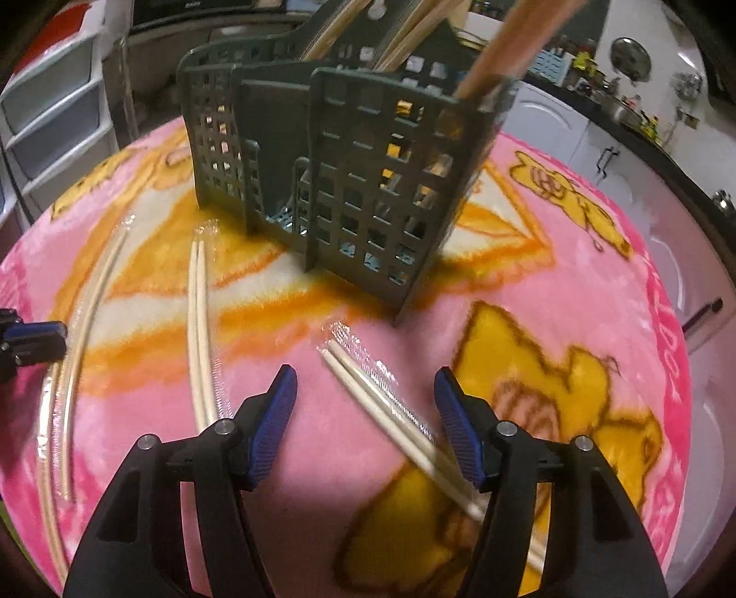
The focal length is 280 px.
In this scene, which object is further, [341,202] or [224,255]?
[224,255]

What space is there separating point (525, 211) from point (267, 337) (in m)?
0.26

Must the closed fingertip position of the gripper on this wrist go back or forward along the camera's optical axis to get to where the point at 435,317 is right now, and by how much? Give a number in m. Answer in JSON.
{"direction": "forward", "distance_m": 0.021}

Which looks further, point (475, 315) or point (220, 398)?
point (475, 315)

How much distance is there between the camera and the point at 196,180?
160 mm

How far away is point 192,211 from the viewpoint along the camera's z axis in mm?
176

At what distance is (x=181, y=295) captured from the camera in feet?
0.44

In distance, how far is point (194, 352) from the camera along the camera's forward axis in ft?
0.38

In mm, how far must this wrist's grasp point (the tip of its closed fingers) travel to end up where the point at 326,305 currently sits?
44

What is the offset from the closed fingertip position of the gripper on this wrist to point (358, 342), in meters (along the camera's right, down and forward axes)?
(-0.005, -0.017, 0.007)

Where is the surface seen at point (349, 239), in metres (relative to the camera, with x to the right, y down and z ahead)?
(-0.007, -0.029, 0.129)

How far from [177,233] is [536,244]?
0.28 m

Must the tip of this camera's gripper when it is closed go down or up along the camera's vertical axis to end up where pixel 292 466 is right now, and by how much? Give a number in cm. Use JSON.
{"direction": "down", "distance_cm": 3.0}

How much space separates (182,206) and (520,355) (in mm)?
256

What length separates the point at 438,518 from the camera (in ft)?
0.30

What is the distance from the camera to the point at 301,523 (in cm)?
8.4

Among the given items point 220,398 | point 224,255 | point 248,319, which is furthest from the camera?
point 224,255

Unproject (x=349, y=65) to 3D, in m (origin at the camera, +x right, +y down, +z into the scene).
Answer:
(-0.009, -0.141, 0.124)

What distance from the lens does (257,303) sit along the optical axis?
140 mm

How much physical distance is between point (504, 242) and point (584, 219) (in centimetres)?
19.1

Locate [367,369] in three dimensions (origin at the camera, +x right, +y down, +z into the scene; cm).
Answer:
(0.1, 3.1, 12.8)

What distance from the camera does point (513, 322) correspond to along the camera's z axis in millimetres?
154

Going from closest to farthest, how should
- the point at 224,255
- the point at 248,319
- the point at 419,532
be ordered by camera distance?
the point at 419,532 → the point at 248,319 → the point at 224,255

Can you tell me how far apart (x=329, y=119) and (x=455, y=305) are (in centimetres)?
11.6

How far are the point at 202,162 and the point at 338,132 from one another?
12.2 centimetres

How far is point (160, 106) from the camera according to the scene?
0.65 meters
